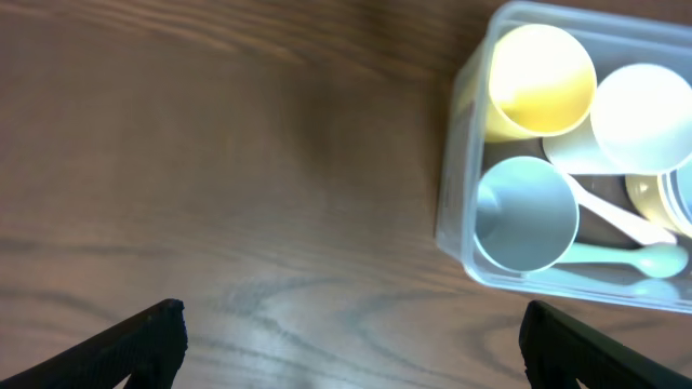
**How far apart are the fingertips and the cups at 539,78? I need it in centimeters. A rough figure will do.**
That's about 25 cm.

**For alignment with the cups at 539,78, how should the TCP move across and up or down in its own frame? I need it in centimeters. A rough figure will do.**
Go 14 cm right and 4 cm up.

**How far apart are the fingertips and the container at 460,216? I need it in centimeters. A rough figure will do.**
That's about 15 cm.

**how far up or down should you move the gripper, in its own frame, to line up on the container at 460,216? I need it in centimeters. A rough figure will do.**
Move the gripper 4 cm down.

